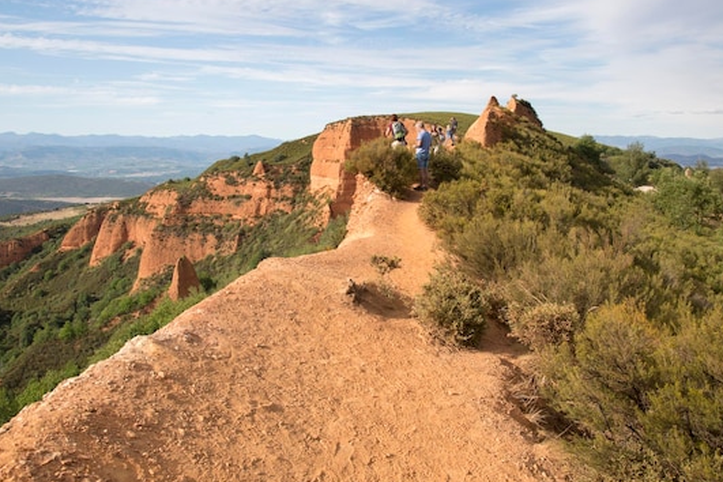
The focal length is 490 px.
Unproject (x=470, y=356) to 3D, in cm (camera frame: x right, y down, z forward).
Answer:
(161, 169, 732)

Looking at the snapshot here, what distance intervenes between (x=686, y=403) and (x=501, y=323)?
13.8 feet

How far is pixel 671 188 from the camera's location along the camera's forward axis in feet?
90.0

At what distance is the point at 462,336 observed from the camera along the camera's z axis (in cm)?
743

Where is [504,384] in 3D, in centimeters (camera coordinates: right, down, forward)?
(193, 193, 669)

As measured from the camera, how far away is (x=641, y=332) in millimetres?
5249

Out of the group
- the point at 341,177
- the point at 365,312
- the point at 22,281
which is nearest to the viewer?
the point at 365,312

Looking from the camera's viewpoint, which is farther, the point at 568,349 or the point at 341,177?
the point at 341,177

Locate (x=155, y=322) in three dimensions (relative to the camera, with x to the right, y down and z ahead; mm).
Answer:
(-7236, 2844, 17425)

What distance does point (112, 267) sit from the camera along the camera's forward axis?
5362 cm

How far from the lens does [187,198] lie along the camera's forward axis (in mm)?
53334

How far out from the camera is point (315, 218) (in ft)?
132

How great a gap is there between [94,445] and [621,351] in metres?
5.03

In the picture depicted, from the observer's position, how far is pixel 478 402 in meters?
6.21

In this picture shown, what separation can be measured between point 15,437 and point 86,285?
2147 inches

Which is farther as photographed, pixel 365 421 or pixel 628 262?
pixel 628 262

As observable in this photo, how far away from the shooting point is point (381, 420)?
577 cm

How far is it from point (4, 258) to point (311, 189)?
147 ft

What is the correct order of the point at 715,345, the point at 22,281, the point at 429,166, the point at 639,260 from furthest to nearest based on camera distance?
1. the point at 22,281
2. the point at 429,166
3. the point at 639,260
4. the point at 715,345

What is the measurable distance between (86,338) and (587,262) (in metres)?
35.4

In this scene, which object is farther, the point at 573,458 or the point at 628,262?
the point at 628,262

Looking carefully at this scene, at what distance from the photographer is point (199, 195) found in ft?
174

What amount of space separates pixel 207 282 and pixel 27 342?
1808 cm
